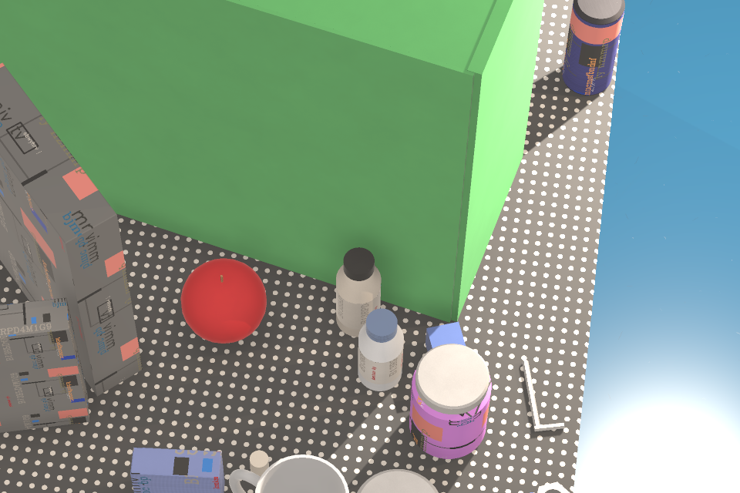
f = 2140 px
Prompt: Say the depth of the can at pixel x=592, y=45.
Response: Roughly 2.20 metres.

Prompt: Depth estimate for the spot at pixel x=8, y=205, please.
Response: Roughly 1.98 metres from the viewpoint.

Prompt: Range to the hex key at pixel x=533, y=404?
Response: 2.09 metres.

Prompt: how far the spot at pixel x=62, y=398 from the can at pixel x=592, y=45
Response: Approximately 0.65 metres.

